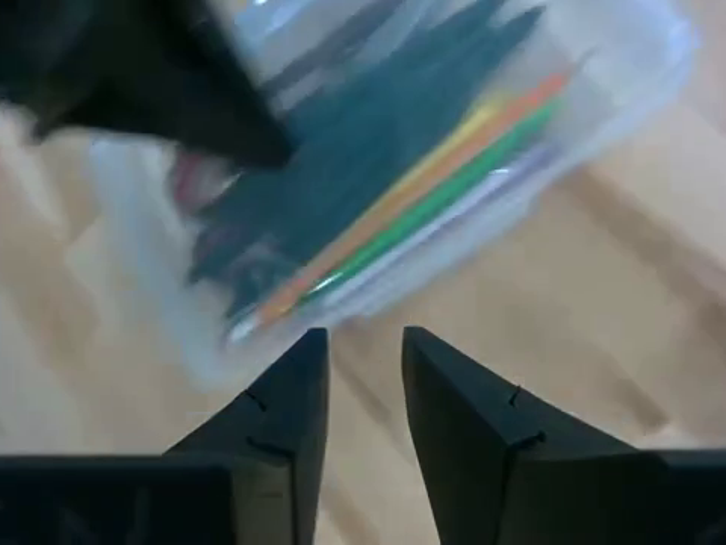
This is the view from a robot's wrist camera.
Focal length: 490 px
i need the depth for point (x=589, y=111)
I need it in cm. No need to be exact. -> 21 cm
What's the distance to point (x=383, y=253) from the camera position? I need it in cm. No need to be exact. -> 22 cm
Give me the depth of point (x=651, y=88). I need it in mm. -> 205 mm
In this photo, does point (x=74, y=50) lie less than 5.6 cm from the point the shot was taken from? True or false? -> false
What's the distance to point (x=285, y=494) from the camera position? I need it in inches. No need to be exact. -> 2 in
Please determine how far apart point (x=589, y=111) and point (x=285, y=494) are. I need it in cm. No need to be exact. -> 21 cm
